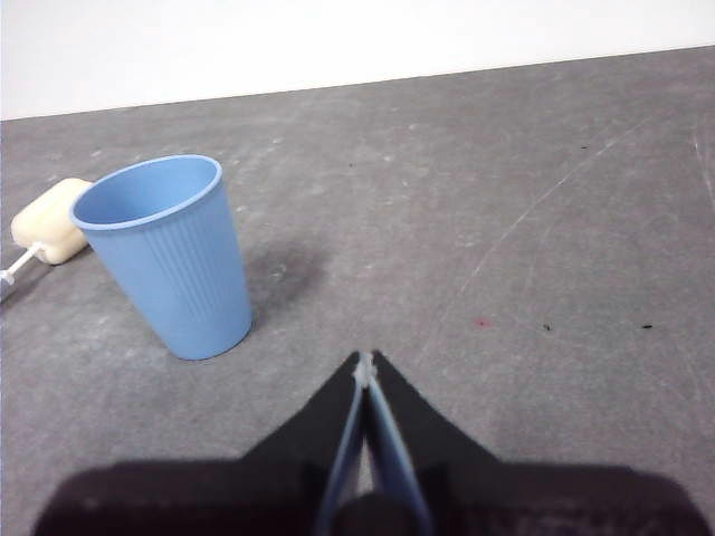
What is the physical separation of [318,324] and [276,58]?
533mm

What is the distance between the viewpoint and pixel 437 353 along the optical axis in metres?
0.29

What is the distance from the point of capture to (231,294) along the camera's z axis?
30.5 cm

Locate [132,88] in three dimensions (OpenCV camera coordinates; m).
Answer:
(-0.365, -0.278, 0.790)

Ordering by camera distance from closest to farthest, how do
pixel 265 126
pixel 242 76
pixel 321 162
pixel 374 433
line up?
1. pixel 374 433
2. pixel 321 162
3. pixel 265 126
4. pixel 242 76

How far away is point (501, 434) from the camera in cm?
23.7

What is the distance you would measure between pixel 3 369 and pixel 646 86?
64.0cm

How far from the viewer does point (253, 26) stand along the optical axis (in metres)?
0.70

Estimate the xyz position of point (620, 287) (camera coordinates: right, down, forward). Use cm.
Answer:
(15.2, 1.3, 30.4)

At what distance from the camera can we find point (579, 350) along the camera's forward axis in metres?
0.27

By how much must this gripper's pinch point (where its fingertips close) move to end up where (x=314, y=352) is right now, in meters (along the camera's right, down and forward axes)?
(-0.031, 0.026, 0.168)

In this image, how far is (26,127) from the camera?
0.81 m

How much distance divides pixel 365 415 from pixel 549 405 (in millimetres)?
161

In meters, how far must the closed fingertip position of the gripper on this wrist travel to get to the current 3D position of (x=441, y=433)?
0.05

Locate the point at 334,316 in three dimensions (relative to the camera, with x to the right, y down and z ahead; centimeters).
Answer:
(-2.1, 3.3, 32.6)

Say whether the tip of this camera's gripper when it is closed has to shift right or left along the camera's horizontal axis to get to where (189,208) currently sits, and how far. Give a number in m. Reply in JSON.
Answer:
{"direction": "left", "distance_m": 0.091}

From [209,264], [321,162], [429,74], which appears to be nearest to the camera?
[209,264]

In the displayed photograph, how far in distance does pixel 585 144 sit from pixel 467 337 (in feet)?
0.88

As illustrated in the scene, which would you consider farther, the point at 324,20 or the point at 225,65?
the point at 225,65

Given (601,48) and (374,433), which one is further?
(601,48)

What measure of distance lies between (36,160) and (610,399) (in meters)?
0.73

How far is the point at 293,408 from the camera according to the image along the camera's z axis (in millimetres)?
271

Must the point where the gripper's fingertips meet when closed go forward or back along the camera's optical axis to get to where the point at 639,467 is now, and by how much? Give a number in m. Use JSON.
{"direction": "forward", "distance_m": 0.081}

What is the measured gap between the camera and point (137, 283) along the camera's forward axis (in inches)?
10.84

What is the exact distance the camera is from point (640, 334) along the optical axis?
0.27 meters

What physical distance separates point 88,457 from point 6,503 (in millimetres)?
41

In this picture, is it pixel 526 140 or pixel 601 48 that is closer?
pixel 526 140
